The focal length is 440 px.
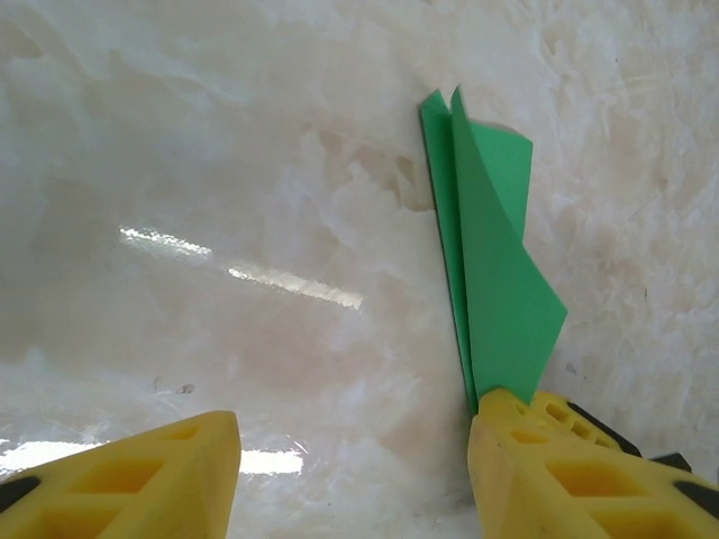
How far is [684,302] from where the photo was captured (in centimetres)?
35.4

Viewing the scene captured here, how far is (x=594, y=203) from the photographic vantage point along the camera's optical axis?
0.872ft

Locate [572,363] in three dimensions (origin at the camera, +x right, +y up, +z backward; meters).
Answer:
(0.138, -0.056, -0.275)

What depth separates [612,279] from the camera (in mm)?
288

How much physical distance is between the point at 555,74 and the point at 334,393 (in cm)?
19.8

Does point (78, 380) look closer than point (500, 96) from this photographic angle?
Yes

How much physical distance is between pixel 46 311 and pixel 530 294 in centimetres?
18.3

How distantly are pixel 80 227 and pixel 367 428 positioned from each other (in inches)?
5.33

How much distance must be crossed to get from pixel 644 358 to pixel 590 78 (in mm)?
209

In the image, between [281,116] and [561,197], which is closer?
[281,116]

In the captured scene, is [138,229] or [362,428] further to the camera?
[362,428]

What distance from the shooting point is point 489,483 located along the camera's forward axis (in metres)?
0.08

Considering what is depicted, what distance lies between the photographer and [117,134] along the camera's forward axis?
129 mm

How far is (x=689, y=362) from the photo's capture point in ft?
1.22

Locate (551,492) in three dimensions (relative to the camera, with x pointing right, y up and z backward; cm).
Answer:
(2.8, -3.0, -6.1)

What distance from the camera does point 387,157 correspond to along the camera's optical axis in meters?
0.18

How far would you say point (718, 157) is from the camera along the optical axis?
35.3 cm

